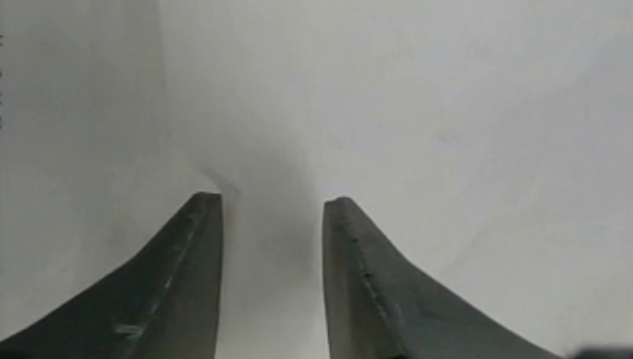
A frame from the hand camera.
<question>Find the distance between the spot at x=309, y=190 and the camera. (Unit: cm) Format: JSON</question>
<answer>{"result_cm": 18.0}</answer>
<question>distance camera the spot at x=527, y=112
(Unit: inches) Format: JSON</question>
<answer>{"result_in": 8.6}</answer>
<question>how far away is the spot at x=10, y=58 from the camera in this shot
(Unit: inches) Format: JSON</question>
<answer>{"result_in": 5.3}</answer>
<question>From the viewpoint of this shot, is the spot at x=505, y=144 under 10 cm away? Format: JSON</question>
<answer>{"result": false}</answer>
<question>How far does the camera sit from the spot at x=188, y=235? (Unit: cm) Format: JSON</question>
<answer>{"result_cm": 12.1}</answer>
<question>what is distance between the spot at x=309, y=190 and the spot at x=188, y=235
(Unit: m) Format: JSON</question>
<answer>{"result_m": 0.062}</answer>
